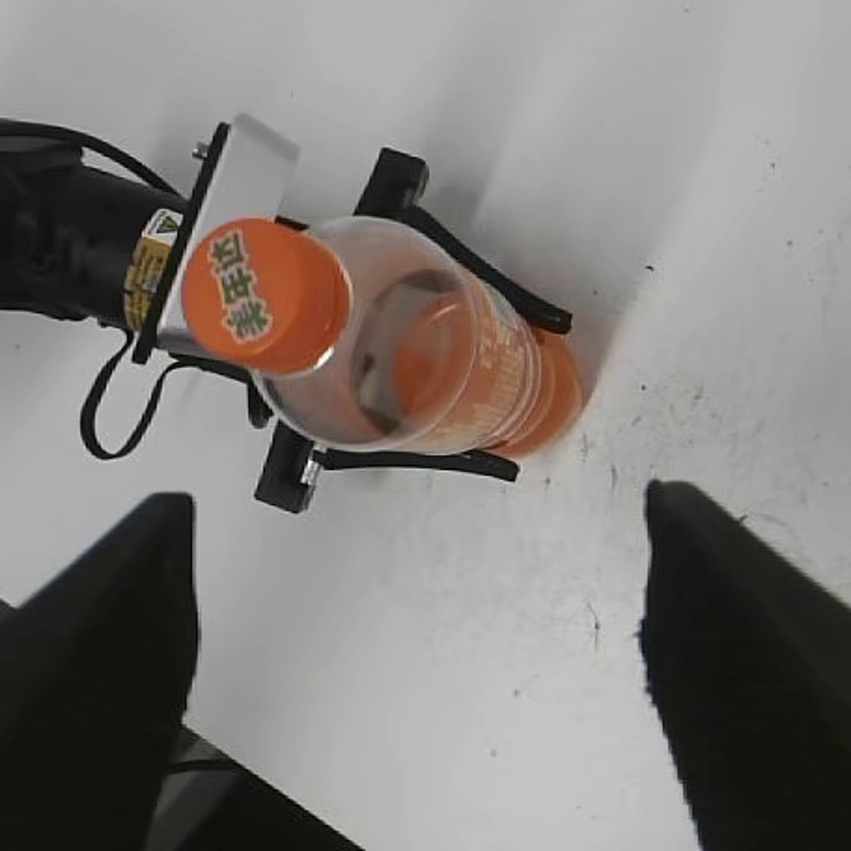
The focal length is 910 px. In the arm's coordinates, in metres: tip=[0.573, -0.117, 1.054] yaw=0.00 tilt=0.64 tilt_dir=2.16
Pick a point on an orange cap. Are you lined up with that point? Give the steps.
Orange cap: at (265, 292)
Spot straight below the gripper: (664, 484)
Offset right in the picture ~ -0.048 m
Offset up in the picture ~ 0.046 m
Picture right, in the arm's axes = (cos(yaw), sin(yaw)) = (cos(0.00), sin(0.00)) = (1.000, 0.000)
Picture up, in the arm's axes = (-sin(yaw), cos(yaw)) = (0.000, 1.000)
Move = offset right * picture right + offset up * picture up = -0.048 * (1.000, 0.000) + 0.046 * (0.000, 1.000) = (-0.048, 0.046) m
New position = tip + move = (0.573, -0.117) + (-0.048, 0.046) = (0.525, -0.071) m
Length of the move = sqrt((-0.048)**2 + 0.046**2) = 0.066 m
Lined up (within 0.02 m)? 0.066 >= 0.02, so no
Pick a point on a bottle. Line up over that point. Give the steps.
Bottle: at (370, 338)
Spot straight below the gripper: (664, 484)
Offset right in the picture ~ -0.039 m
Offset up in the picture ~ 0.039 m
Picture right, in the arm's axes = (cos(yaw), sin(yaw)) = (cos(0.00), sin(0.00)) = (1.000, 0.000)
Picture up, in the arm's axes = (-sin(yaw), cos(yaw)) = (0.000, 1.000)
Move = offset right * picture right + offset up * picture up = -0.039 * (1.000, 0.000) + 0.039 * (0.000, 1.000) = (-0.039, 0.039) m
New position = tip + move = (0.573, -0.117) + (-0.039, 0.039) = (0.534, -0.078) m
Length of the move = sqrt((-0.039)**2 + 0.039**2) = 0.055 m
Lined up before the move (within 0.02 m)? 0.055 >= 0.02, so no
